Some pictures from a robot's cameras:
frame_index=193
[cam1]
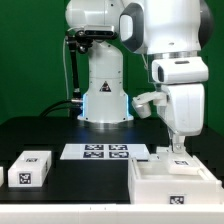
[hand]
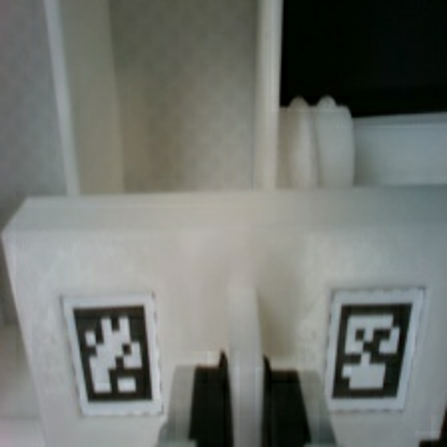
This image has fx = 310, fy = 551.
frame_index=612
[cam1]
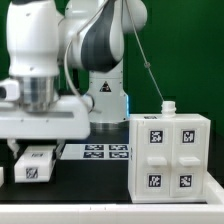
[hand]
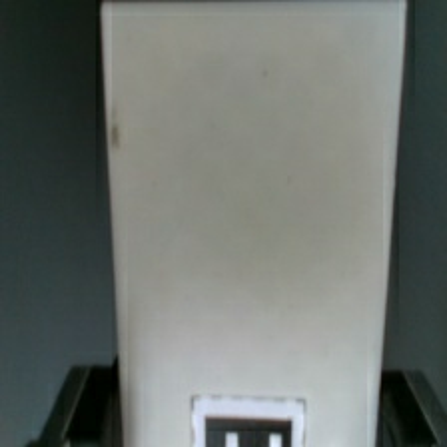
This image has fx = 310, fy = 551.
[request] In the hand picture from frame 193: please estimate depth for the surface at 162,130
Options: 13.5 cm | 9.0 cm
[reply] 13.5 cm
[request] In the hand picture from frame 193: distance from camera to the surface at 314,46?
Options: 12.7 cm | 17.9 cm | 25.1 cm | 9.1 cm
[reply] 12.7 cm
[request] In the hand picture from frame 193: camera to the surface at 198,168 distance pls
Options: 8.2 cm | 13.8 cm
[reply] 13.8 cm
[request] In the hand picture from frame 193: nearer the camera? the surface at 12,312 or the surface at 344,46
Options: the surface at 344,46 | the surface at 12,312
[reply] the surface at 344,46
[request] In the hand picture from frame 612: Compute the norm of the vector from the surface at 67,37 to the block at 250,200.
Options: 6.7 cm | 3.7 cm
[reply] 6.7 cm
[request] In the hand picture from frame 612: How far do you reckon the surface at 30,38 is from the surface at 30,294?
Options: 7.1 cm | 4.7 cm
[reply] 4.7 cm
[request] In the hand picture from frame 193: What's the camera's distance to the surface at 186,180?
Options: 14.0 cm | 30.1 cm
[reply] 14.0 cm
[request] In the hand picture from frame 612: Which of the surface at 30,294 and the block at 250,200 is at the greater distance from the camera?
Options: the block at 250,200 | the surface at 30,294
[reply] the surface at 30,294
